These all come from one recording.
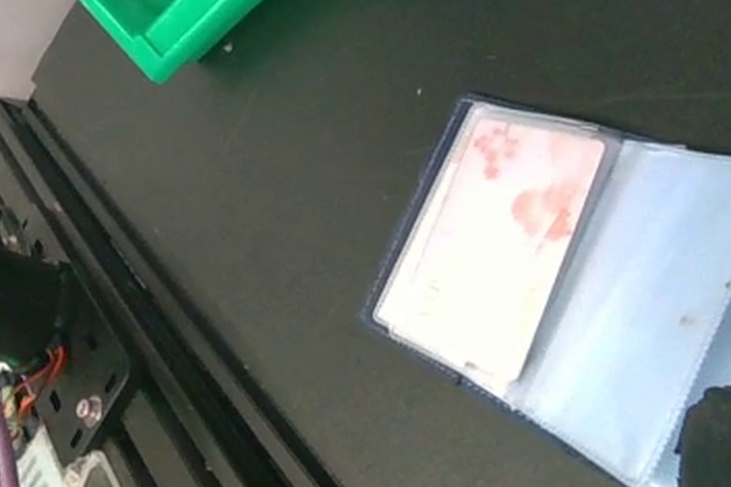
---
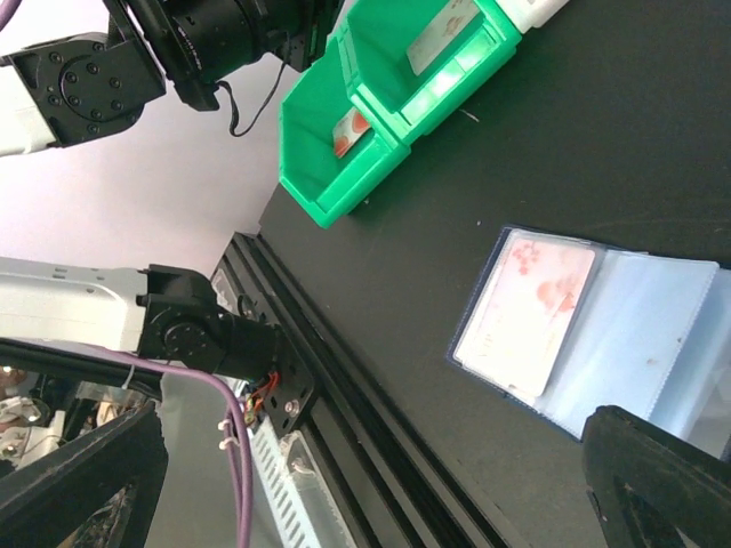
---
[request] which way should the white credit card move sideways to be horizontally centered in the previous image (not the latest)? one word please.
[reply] left
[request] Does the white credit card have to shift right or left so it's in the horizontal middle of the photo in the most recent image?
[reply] left
